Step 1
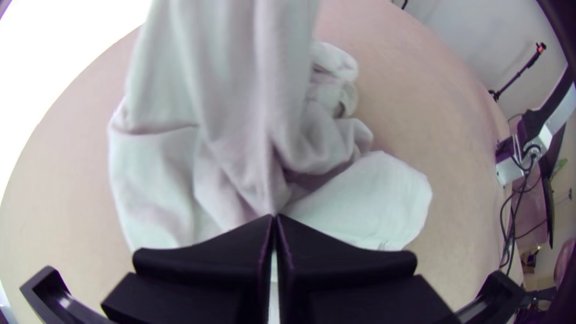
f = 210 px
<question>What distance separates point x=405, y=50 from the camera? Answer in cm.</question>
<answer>~27.7 cm</answer>
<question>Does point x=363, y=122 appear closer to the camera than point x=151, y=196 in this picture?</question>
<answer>no</answer>
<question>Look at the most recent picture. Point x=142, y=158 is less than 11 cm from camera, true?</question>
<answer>no</answer>
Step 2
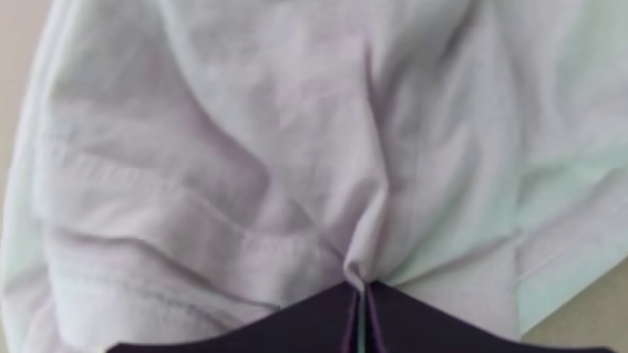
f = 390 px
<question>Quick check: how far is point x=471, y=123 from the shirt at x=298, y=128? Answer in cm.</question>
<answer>~5.7 cm</answer>
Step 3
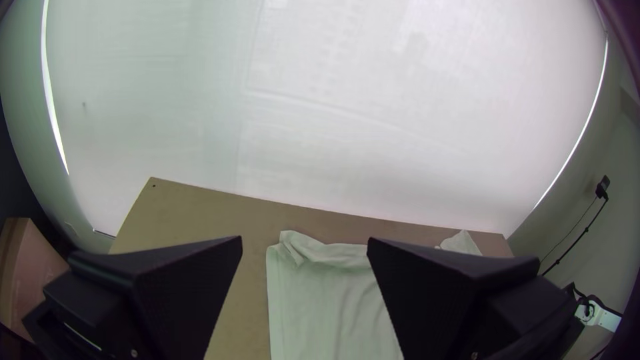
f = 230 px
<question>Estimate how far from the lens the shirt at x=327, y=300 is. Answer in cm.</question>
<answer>~36.6 cm</answer>
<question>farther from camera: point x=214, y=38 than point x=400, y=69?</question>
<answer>no</answer>
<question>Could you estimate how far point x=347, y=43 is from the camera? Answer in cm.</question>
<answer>~32.4 cm</answer>
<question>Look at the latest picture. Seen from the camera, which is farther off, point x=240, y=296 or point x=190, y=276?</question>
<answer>point x=240, y=296</answer>
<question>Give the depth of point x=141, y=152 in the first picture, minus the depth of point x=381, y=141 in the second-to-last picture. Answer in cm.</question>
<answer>3.2 cm</answer>
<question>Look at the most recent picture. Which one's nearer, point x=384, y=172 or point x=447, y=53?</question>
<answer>point x=447, y=53</answer>
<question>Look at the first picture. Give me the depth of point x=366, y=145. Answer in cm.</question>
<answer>~19.3 cm</answer>
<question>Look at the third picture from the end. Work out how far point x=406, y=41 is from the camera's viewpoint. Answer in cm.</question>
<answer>~29.1 cm</answer>
